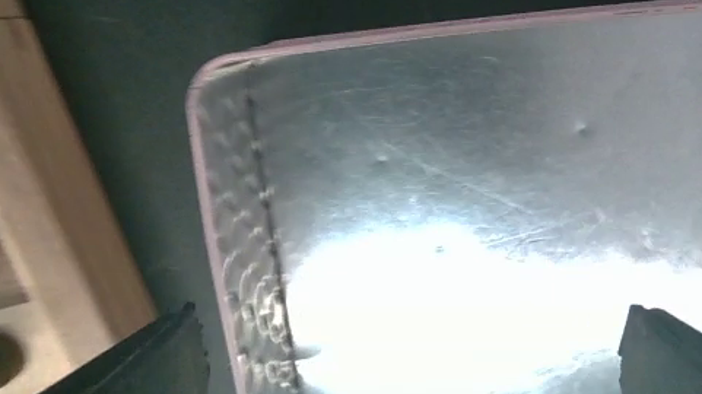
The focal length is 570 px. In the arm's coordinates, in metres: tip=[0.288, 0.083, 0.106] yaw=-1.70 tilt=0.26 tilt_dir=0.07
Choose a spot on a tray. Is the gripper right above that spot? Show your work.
Tray: pixel (442, 205)
Spot straight below the gripper: (426, 184)
Error right in the image: about 0.005 m
Error up in the image: about -0.007 m
Image right, in the arm's axes = (cos(yaw), sin(yaw)) = (cos(-1.70), sin(-1.70)) = (-0.129, -0.992)
Image up, in the arm's axes = (-sin(yaw), cos(yaw)) = (0.992, -0.129)
Move = error right * image right + error up * image up = 0.005 * (-0.129, -0.992) + (-0.007) * (0.992, -0.129) = (-0.008, -0.004) m
Goal = tip + move = (0.288, 0.083) + (-0.008, -0.004) = (0.280, 0.079) m
Length of the move = sqrt((-0.008)^2 + (-0.004)^2) = 0.009 m
Lined up (within 0.02 m)? 0.009 < 0.02, so yes
